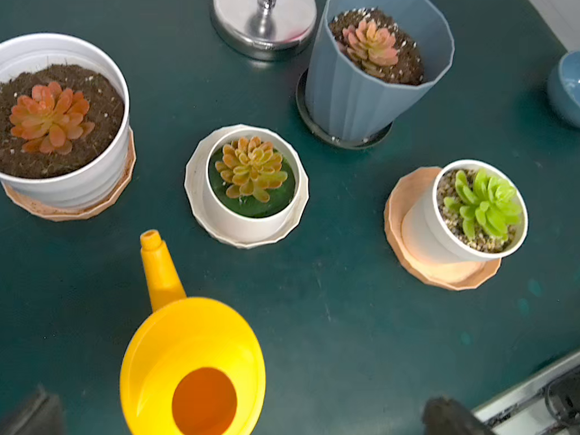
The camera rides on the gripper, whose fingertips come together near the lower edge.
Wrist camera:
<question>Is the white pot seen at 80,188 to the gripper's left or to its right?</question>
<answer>left</answer>
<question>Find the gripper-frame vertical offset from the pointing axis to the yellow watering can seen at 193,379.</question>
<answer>down 0.121 metres</answer>
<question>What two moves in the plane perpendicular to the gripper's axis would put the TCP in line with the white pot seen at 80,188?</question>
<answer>left 0.131 metres; down 0.040 metres</answer>
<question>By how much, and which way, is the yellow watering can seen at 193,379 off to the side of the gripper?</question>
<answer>left 0.032 metres</answer>
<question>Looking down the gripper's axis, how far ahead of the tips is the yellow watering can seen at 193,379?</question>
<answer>0.112 metres</answer>
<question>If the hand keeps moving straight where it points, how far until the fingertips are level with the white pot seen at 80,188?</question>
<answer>0.217 metres</answer>
